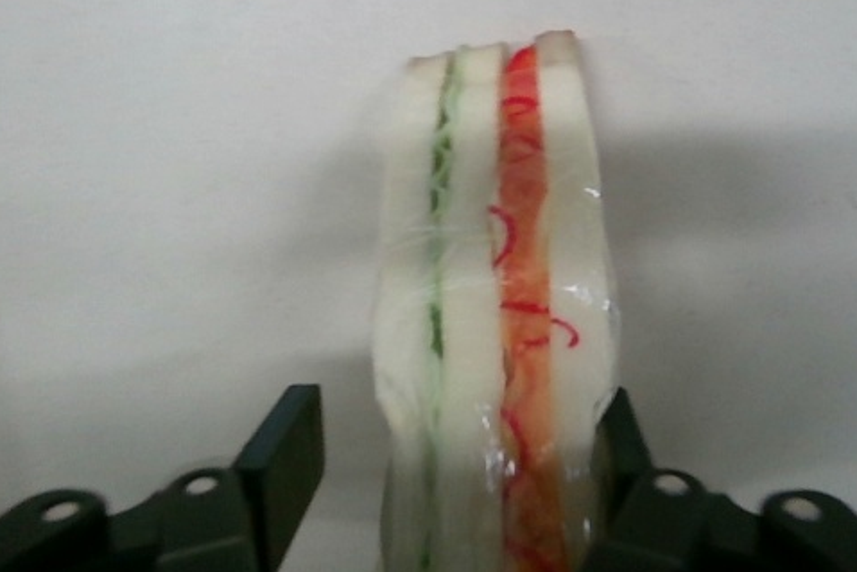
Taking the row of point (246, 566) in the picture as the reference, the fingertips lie above it.
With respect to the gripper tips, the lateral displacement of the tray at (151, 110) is 8.9 cm to the left.
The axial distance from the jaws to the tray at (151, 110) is 4.3 cm.
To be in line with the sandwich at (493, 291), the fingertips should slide 0.8 cm to the right.
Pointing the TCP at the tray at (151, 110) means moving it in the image up.
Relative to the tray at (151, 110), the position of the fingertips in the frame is lower.
